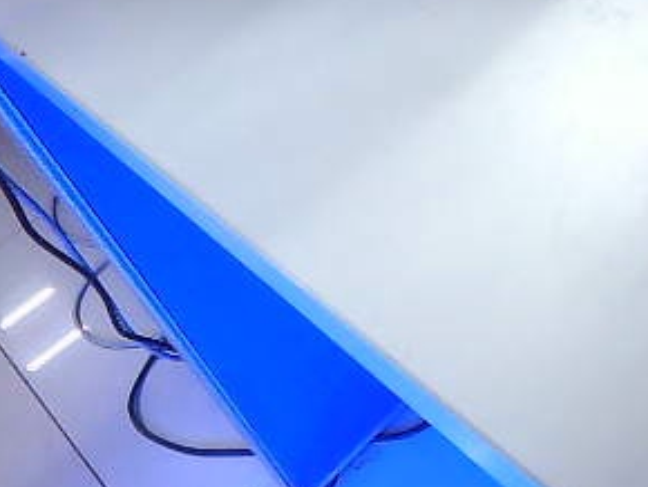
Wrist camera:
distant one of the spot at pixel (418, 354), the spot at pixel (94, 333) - the spot at pixel (94, 333)
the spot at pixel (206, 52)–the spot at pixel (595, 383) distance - 22 centimetres
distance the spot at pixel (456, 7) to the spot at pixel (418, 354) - 15 centimetres
